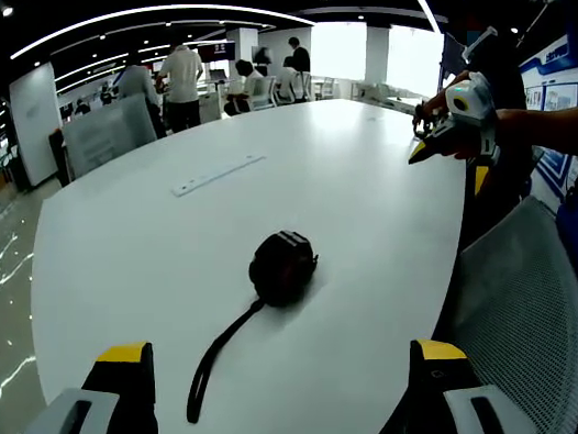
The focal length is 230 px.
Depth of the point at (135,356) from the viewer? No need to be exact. 7 centimeters
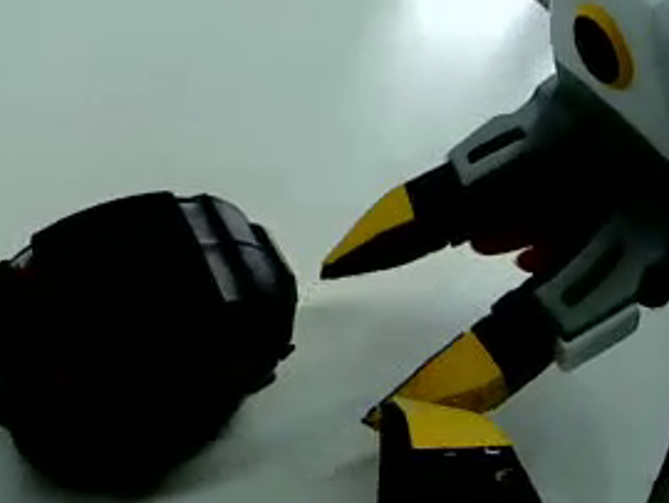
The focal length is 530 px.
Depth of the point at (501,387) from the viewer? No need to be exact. 17 centimeters
